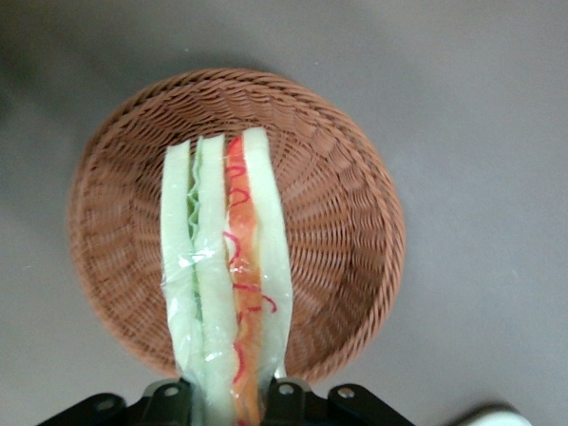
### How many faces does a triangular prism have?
A triangular prism has five faces.

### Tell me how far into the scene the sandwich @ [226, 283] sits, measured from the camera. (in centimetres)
12.6 cm

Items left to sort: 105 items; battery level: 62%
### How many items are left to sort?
There are 105 items left to sort.

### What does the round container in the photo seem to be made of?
It seems to be made of woven wicker or a wicker-like material.

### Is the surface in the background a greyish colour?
Yes, it is grey.

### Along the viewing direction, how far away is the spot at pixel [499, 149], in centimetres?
32.7 cm

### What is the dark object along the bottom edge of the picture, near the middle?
It is the black gripper of the robot or hand-held device.

